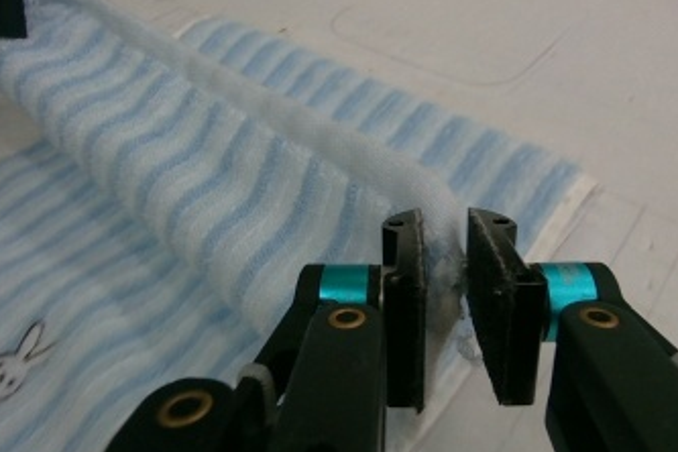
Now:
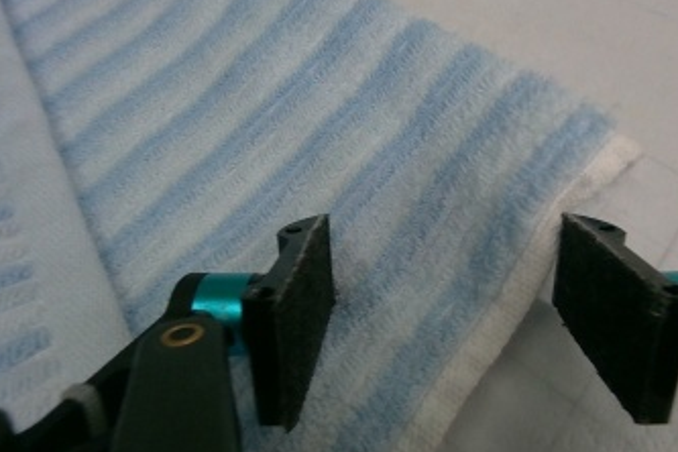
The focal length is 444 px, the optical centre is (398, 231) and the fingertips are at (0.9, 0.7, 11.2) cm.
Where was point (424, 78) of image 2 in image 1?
[463, 147]
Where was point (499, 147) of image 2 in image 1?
[515, 188]
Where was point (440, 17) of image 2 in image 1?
[470, 113]
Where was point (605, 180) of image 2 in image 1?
[578, 203]
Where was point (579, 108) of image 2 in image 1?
[558, 162]
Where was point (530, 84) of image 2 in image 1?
[529, 150]
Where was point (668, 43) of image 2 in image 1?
[616, 123]
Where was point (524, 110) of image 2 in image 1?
[526, 165]
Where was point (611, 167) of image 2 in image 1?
[581, 195]
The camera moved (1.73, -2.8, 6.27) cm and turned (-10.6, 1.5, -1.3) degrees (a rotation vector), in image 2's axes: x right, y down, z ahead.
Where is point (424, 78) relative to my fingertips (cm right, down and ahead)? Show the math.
Same point in image 1: (463, 147)
Lens distortion: small
Corrected for the turn = (463, 147) rotated by (10.6, -1.5, 1.3) degrees = (457, 60)
Disparity in x = 457 - 424 = 33 px
Pixels from centre = 457 - 398 = 59 px
Depth = (focal length * move right - pixels from centre * move ahead) / disparity = (444 * 1.73 - 59 * 6.27) / 33 = (768.12 - 369.93) / 33 = 398.19 / 33 = 12.1 cm
Right of the camera = (x - centre x) * depth / focal length = (424 - 398) * 12.1 / 444 = 0.7 cm
Down from the camera = (y - centre y) * depth / focal length = (78 - 231) * 12.1 / 444 = -4.2 cm
Offset = (right, down, depth) - fingertips = (0.7, -4.2, 12.1) - (0.9, 0.7, 11.2) = (-0.2, -4.9, 0.9) cm
Between the fingers? no
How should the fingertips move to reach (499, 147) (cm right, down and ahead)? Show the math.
Same point in image 1: (515, 188)
Lens distortion: small
Corrected for the turn = (515, 188) rotated by (10.6, -1.5, 1.3) degrees = (508, 106)
Disparity in y = 106 - 147 = -41 px
Pixels from centre = 106 - 231 = -125 px
Depth = (focal length * move down - pixels from centre * move ahead) / disparity = (444 * (-2.8) - (-125) * 6.27) / (-41) = (-1243.2 - (-783.75)) / (-41) = -459.45 / (-41) = 11.2 cm
Right of the camera = (x - centre x) * depth / focal length = (499 - 398) * 11.2 / 444 = 2.5 cm
Down from the camera = (y - centre y) * depth / focal length = (147 - 231) * 11.2 / 444 = -2.1 cm
Offset = (right, down, depth) - fingertips = (2.5, -2.1, 11.2) - (0.9, 0.7, 11.2) = (1.6, -2.8, 0.0) cm
Between the fingers? no
